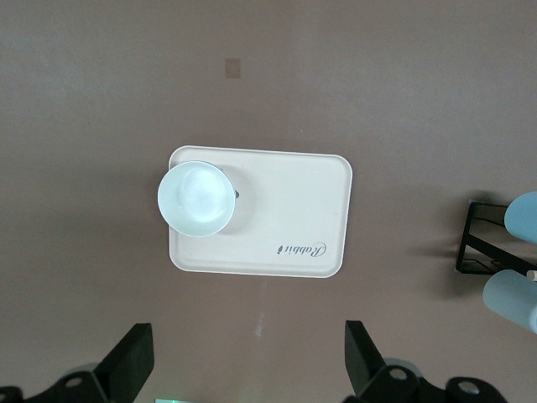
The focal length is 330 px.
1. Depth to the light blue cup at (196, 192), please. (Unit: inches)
21.2 inches.
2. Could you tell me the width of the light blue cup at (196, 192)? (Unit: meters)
0.117 meters.
